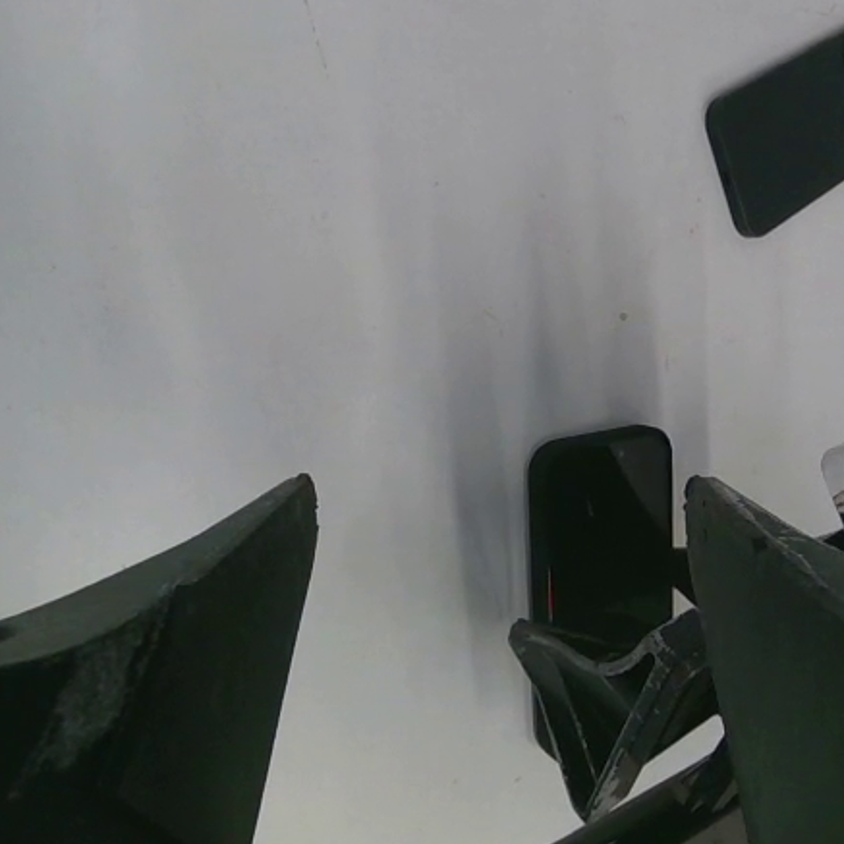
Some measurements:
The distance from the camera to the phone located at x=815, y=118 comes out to 15.2 inches.
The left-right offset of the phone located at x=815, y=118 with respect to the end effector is 6.4 inches to the right.
